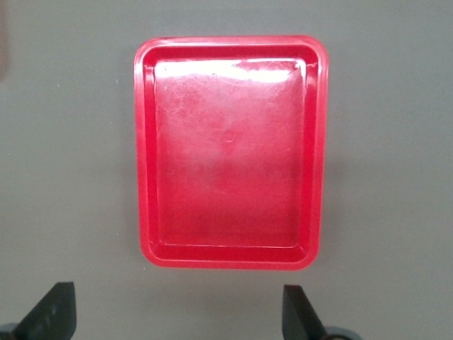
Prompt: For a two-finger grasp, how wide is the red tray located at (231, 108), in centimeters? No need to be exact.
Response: It measures about 26 centimeters.

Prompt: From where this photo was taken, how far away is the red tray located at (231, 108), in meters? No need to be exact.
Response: The depth is 0.51 meters.

